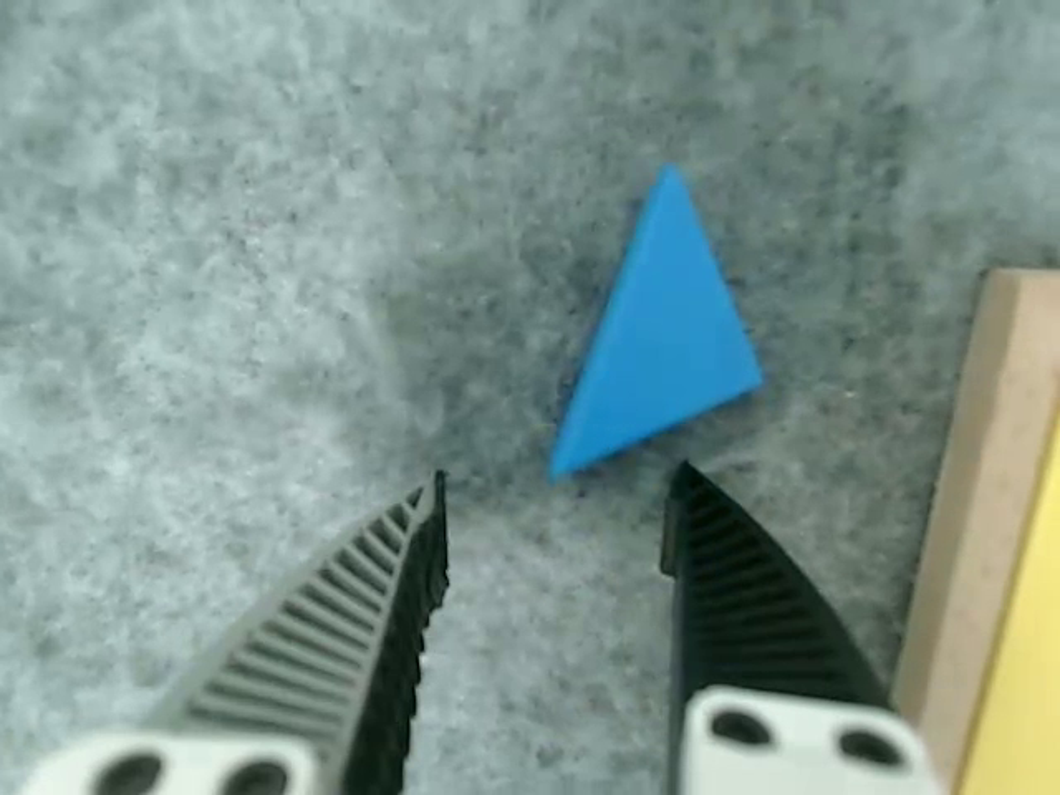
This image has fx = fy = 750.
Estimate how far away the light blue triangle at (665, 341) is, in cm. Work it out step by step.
Actual size ≈ 2.5 cm
Edge pixels: (601, 317), (760, 378)
Size in the image = √((760 - 601)² + (378 - 317)²) = 170 px
Depth = focal length · actual size / size in the image = 750 · 2.5 / 170 = 11.0 cm
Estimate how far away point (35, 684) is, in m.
0.129
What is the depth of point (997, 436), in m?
0.113
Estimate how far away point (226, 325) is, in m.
0.113
